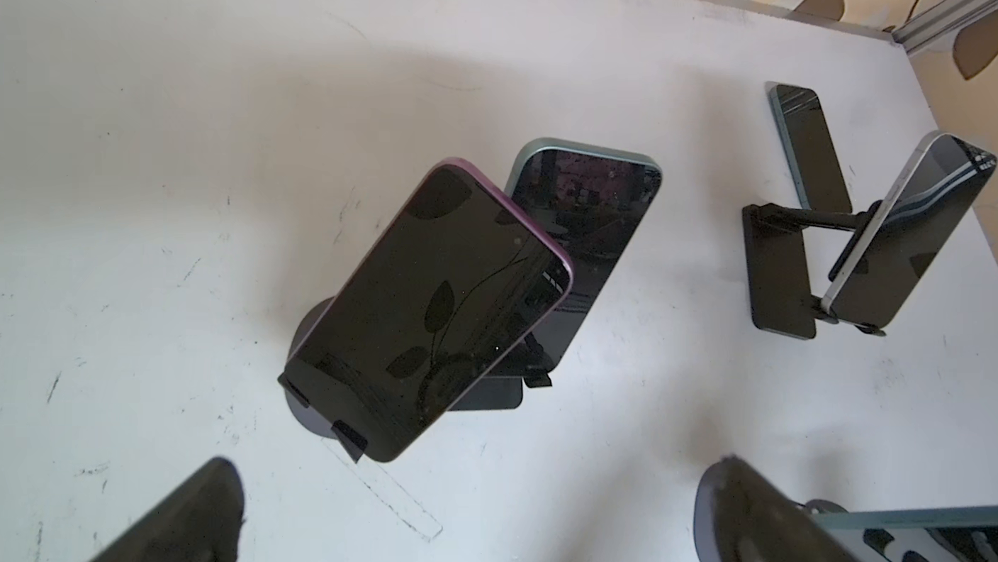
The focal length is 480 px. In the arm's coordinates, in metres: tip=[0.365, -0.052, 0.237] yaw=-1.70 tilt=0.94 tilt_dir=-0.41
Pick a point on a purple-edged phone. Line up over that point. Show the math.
Purple-edged phone: at (427, 306)
Going straight down, the gripper lands at: (361, 457)
Error right in the picture ≈ 0.012 m
Error up in the picture ≈ 0.056 m
Picture right, in the arm's axes = (cos(yaw), sin(yaw)) = (cos(-1.70), sin(-1.70)) = (-0.129, -0.992)
Picture up, in the arm's axes = (-sin(yaw), cos(yaw)) = (0.992, -0.129)
Move = error right × picture right + error up × picture up = 0.012 × (-0.129, -0.992) + 0.056 × (0.992, -0.129) = (0.054, -0.019) m
Target = tip + move = (0.365, -0.052) + (0.054, -0.019) = (0.419, -0.071) m
Distance to move = √(0.054² + (-0.019)²) = 0.057 m
Lined up to begin with (within 0.02 m)? 0.057 ≥ 0.02, so no
